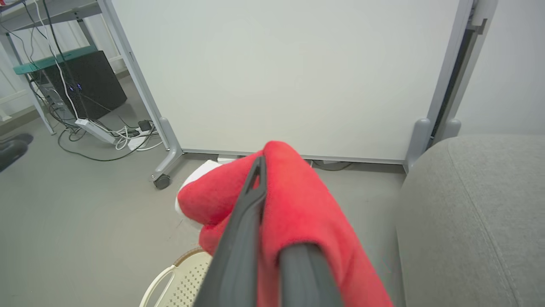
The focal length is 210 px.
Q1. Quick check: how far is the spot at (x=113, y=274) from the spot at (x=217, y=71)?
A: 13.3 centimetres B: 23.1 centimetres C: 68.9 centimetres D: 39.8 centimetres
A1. C

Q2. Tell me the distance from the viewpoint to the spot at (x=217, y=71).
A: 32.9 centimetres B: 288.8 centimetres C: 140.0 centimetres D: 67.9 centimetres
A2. D

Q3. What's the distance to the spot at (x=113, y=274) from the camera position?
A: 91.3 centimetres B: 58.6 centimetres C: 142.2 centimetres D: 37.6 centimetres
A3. B

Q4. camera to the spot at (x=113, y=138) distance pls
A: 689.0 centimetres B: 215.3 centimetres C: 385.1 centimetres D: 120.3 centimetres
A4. D

